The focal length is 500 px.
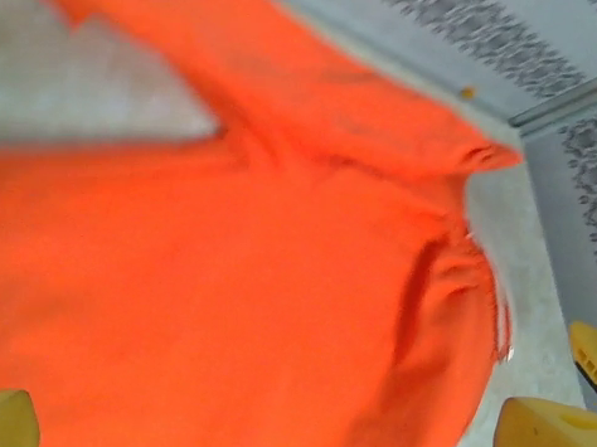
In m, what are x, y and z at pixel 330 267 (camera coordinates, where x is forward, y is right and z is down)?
(0.410, 0.026, 0.036)

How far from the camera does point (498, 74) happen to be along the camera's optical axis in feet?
2.37

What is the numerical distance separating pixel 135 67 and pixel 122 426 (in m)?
0.24

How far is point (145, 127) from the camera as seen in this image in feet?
1.12

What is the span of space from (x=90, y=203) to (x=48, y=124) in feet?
0.20

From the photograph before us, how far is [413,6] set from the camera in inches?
22.63

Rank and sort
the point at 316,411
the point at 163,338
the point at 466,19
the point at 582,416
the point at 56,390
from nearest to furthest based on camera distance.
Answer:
the point at 582,416 → the point at 56,390 → the point at 163,338 → the point at 316,411 → the point at 466,19

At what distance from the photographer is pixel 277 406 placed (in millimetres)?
326

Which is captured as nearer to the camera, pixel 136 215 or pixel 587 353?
pixel 136 215

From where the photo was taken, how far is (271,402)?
1.059 feet

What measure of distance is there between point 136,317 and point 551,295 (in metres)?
0.61

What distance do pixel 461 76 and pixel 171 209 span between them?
546 mm

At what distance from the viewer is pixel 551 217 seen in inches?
31.78

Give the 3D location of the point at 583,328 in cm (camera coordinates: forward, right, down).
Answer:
(49.0, 27.4, 10.1)

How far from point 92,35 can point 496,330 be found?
0.45 m

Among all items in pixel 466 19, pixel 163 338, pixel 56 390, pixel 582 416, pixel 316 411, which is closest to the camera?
pixel 582 416

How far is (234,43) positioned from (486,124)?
46.7 cm

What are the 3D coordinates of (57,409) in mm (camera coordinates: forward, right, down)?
(236, -121, 93)

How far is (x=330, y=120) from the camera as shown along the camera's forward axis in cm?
43.8

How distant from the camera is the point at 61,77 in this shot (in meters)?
0.31

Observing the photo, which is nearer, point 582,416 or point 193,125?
point 582,416

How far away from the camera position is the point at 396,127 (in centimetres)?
48.5

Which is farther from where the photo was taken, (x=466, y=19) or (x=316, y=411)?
(x=466, y=19)
